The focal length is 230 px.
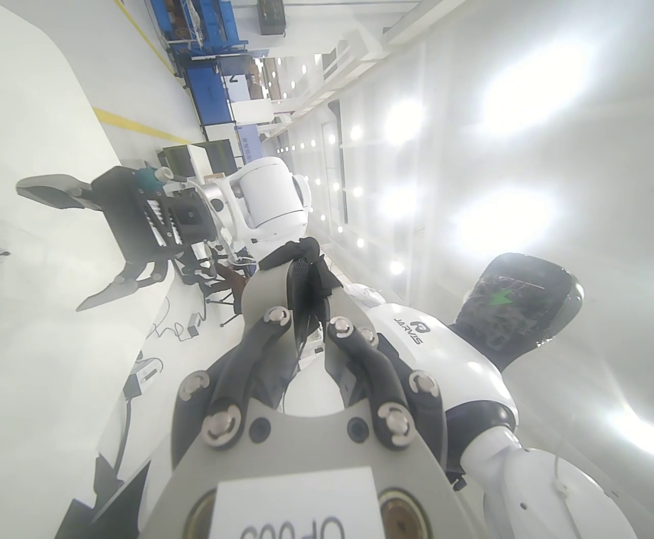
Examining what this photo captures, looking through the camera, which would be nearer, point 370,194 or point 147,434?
point 147,434

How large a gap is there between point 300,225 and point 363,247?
21.419ft

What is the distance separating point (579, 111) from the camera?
2699mm

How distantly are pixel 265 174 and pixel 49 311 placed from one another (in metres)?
0.36

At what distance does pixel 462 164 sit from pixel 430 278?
2260 mm

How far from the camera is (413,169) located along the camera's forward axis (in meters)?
4.70

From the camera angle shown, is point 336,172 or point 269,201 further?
point 336,172

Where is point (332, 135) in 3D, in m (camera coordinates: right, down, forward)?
(0.514, -3.846, 6.586)

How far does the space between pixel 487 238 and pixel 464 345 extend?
171.30 inches

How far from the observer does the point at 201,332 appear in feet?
8.76

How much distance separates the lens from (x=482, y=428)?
0.34 meters

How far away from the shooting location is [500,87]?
3.25 meters

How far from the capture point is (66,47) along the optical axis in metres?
1.65

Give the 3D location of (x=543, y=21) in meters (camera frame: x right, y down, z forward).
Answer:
(2.799, -3.013, 2.781)

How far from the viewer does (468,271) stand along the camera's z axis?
13.879 ft

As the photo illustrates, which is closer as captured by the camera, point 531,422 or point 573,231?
point 573,231

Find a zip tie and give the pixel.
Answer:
(305, 334)

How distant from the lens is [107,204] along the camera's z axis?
16.4 cm
